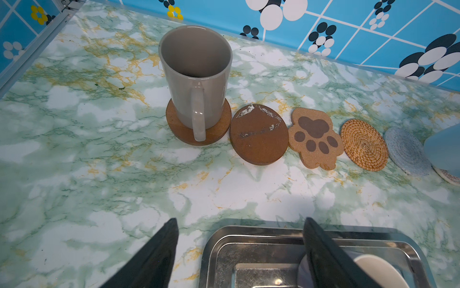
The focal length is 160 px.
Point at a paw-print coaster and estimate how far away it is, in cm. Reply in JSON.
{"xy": [314, 138], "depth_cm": 31.3}
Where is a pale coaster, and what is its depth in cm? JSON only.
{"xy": [405, 152], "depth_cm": 34.6}
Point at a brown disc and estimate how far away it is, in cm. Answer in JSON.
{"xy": [179, 129], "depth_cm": 26.1}
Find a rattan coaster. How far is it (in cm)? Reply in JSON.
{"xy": [363, 145], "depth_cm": 33.2}
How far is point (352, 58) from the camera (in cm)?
47.9
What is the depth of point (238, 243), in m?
0.221
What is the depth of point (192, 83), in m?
0.168
